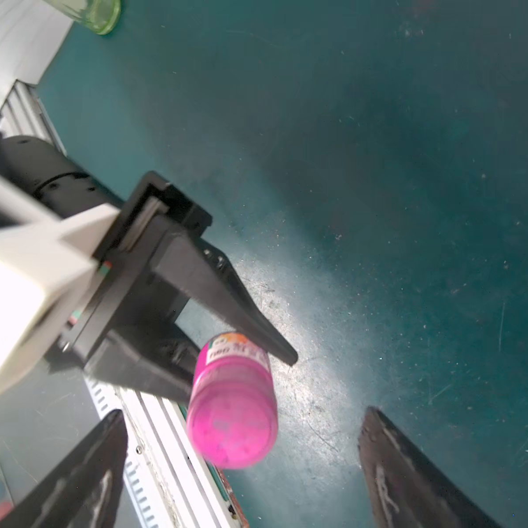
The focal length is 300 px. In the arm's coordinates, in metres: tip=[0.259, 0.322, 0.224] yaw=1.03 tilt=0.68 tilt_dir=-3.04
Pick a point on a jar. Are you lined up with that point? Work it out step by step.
Jar: at (232, 402)
Going straight down, the gripper lands at: (253, 412)
Gap right in the picture ≈ -0.007 m
Gap up in the picture ≈ 0.003 m
Picture right, in the arm's axes = (cos(yaw), sin(yaw)) = (cos(1.03), sin(1.03)) = (0.515, 0.857)
Picture up, in the arm's axes = (-sin(yaw), cos(yaw)) = (-0.857, 0.515)
Move = gap right × picture right + gap up × picture up = -0.007 × (0.515, 0.857) + 0.003 × (-0.857, 0.515) = (-0.006, -0.004) m
Target = tip + move = (0.259, 0.322) + (-0.006, -0.004) = (0.253, 0.318) m
Distance to move = √((-0.006)² + (-0.004)²) = 0.007 m
Lined up (within 0.02 m)? 0.007 < 0.02, so yes
